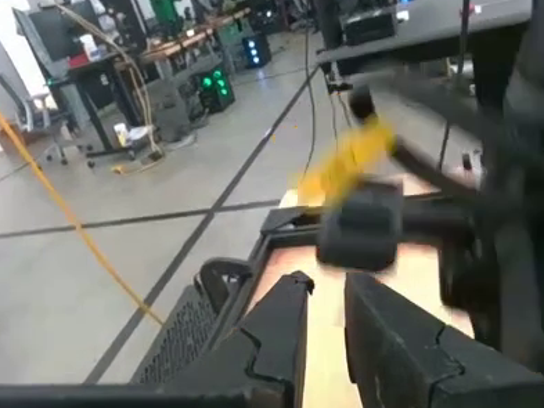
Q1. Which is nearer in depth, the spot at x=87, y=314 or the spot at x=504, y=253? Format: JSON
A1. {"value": "spot at x=504, y=253"}

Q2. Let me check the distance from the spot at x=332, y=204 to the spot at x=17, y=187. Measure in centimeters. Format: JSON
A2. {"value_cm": 508}

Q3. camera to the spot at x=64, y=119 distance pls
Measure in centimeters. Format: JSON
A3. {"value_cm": 495}

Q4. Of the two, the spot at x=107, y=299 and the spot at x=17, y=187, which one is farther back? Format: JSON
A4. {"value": "spot at x=17, y=187"}

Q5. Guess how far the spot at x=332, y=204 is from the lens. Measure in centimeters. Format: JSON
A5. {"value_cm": 18}

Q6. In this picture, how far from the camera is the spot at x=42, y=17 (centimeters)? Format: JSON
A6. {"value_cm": 379}

